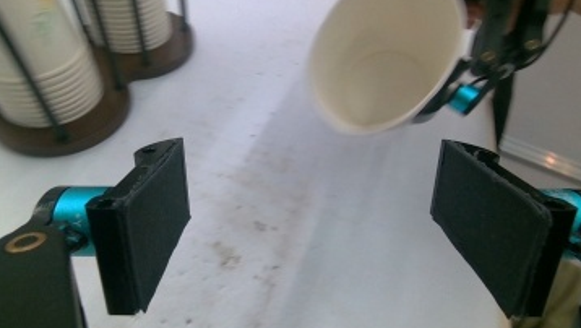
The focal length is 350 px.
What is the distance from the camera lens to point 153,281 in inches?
3.16

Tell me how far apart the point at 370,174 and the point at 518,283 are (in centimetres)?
21.1

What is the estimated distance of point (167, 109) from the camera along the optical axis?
30.0 centimetres

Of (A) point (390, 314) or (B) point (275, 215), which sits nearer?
(A) point (390, 314)

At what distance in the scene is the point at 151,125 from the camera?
11.25 inches

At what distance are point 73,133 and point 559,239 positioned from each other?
287 millimetres

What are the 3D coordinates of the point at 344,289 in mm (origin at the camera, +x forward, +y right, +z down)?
(224, 34, 79)

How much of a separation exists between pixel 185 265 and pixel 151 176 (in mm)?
156

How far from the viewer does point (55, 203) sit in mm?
74

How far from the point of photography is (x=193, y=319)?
0.201 metres

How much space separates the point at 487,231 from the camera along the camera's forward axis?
0.085m

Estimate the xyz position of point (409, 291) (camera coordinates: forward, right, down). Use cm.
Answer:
(22.9, 7.6, 8.2)

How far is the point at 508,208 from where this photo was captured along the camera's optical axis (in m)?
0.077

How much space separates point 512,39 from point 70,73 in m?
0.281

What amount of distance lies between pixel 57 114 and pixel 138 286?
235mm

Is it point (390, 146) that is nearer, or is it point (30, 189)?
point (30, 189)

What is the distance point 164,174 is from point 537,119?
1.318 meters

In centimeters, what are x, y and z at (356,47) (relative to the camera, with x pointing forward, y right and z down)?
(20.0, 3.7, -6.6)

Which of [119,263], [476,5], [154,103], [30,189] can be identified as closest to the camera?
[119,263]

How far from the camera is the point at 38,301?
0.161 ft

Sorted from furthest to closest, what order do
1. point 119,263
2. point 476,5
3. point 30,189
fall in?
point 30,189 > point 476,5 > point 119,263

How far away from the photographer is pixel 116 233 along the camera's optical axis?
68 mm

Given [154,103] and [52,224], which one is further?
[154,103]
